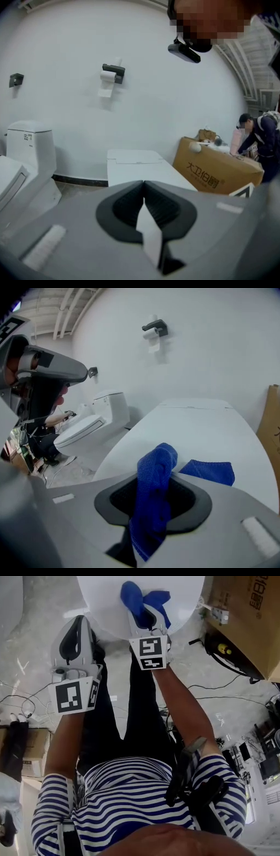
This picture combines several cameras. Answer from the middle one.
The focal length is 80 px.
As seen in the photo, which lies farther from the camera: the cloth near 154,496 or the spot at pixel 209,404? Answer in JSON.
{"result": "spot at pixel 209,404"}

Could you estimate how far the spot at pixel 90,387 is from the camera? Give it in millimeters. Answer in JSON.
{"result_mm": 1512}

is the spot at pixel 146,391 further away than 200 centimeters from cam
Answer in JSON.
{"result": false}

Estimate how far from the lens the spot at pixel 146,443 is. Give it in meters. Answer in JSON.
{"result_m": 0.205}

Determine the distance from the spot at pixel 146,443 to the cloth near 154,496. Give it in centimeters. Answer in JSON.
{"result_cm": 13.7}

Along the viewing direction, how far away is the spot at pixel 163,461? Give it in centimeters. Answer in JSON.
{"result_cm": 8.7}

